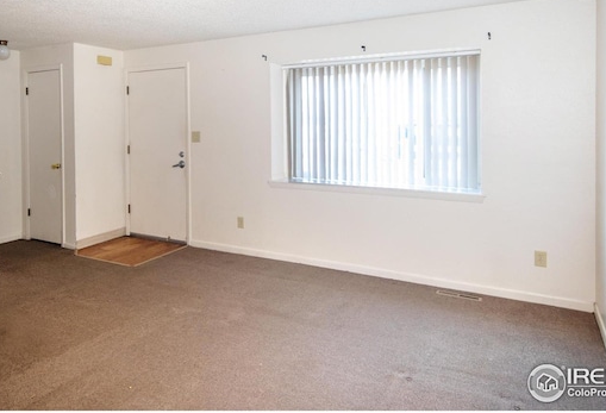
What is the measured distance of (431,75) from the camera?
381 centimetres

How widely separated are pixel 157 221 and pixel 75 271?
1.29 meters

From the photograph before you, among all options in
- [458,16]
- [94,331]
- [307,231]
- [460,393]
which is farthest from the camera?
[307,231]

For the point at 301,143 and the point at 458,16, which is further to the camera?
the point at 301,143

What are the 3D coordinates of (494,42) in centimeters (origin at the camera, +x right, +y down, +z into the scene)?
(147, -126, 345)

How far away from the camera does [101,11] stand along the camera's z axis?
11.6 feet

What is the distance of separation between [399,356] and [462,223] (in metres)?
1.48

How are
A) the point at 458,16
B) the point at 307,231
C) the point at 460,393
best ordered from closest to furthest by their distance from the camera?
the point at 460,393 < the point at 458,16 < the point at 307,231

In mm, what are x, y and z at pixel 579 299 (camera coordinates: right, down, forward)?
(2017, 677, 3358)

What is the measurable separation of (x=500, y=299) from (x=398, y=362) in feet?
4.61

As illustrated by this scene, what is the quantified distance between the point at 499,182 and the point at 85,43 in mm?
4450

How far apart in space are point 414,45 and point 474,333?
2298 millimetres

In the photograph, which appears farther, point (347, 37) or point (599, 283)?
point (347, 37)

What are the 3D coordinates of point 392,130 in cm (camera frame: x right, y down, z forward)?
(80, -68, 403)

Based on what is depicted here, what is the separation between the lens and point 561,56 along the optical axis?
3230 millimetres

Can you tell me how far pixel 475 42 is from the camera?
352 centimetres

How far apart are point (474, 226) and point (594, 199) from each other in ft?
2.75

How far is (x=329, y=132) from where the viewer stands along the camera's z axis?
4.39 metres

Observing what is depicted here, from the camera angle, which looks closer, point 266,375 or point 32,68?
point 266,375

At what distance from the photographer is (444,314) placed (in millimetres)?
3293

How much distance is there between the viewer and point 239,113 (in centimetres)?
469

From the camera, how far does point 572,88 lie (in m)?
3.23

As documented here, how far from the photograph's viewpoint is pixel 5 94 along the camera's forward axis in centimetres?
525
